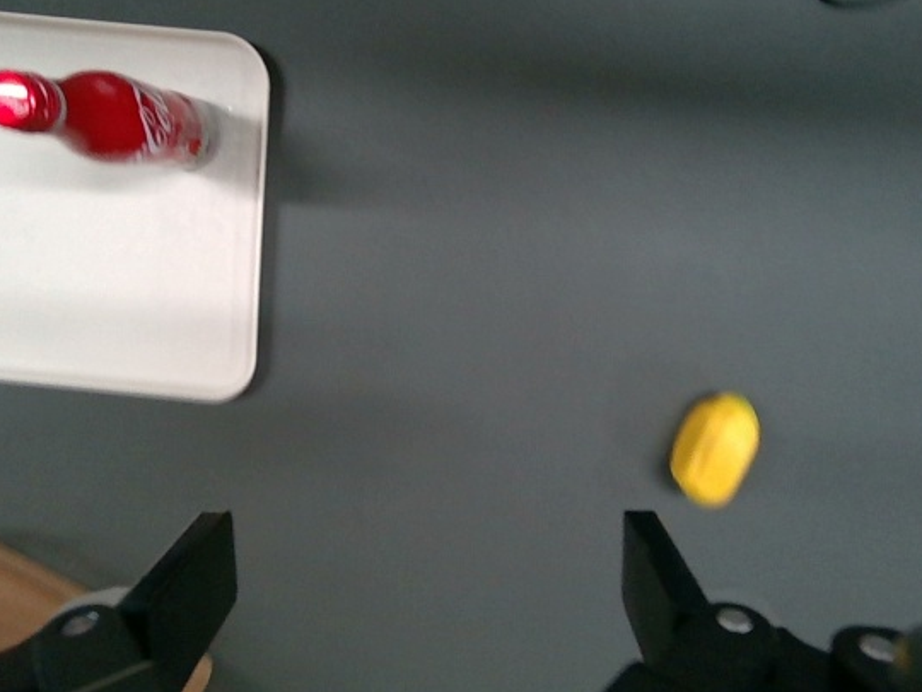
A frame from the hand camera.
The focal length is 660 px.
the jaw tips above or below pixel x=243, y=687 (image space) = above
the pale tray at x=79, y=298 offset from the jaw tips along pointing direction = 34.0 cm
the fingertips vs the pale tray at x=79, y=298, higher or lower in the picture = lower
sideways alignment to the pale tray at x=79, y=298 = 28.0 cm left
